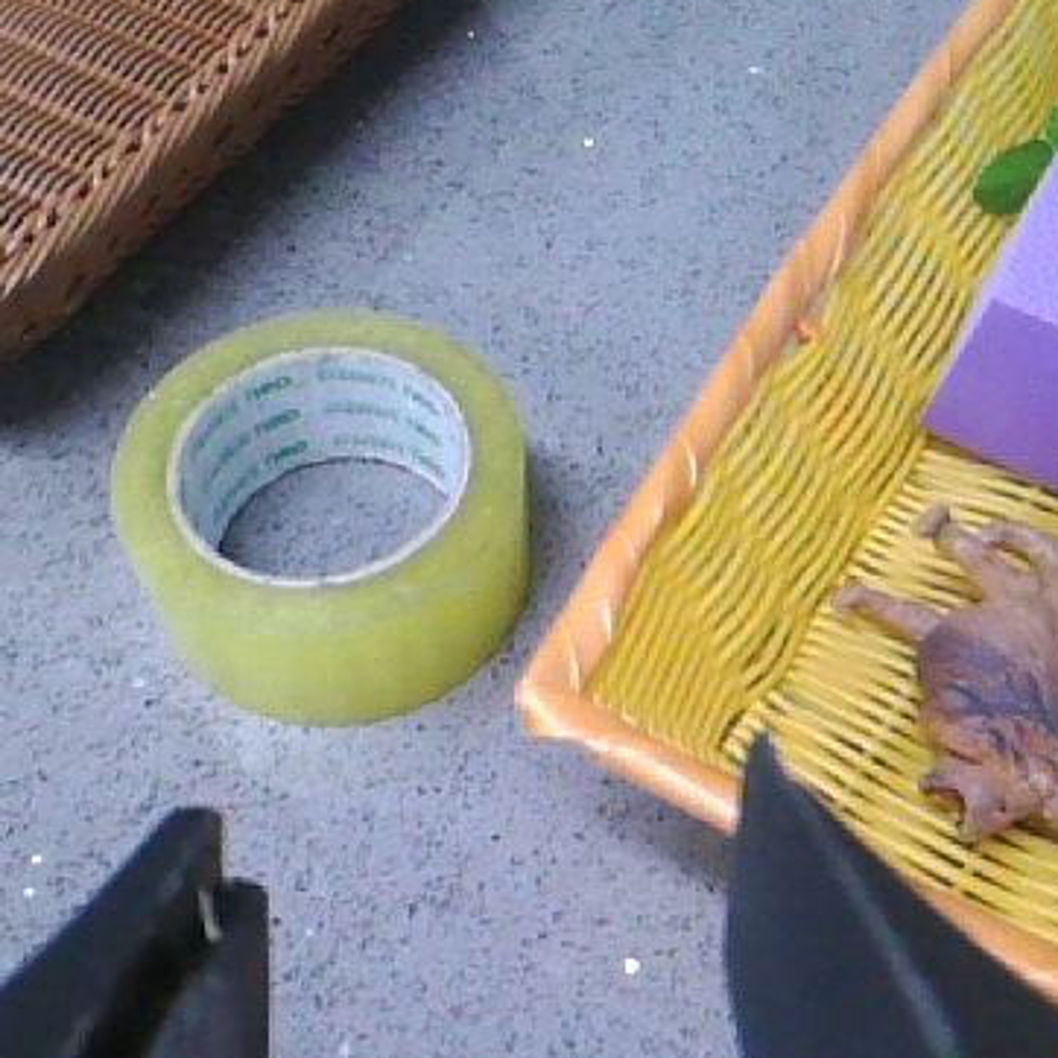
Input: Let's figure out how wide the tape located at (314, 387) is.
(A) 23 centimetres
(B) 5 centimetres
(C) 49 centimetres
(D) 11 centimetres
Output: D
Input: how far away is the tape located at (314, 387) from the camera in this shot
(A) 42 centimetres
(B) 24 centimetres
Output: A
